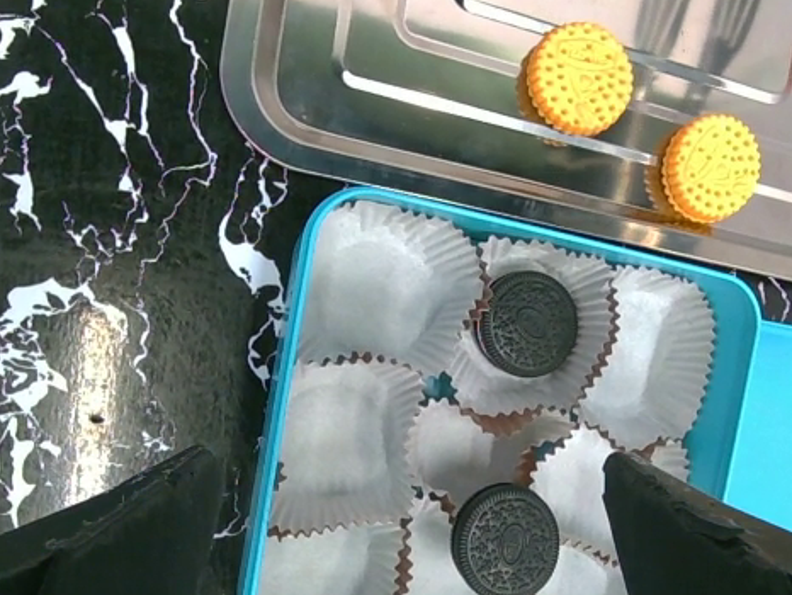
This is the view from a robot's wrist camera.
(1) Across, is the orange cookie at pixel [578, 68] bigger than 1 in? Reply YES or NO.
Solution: YES.
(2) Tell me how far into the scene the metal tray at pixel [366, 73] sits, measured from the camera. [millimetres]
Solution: 273 mm.
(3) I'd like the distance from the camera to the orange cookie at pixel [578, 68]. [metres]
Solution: 0.283 m.
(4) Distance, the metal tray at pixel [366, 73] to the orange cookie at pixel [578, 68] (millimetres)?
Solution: 91 mm.
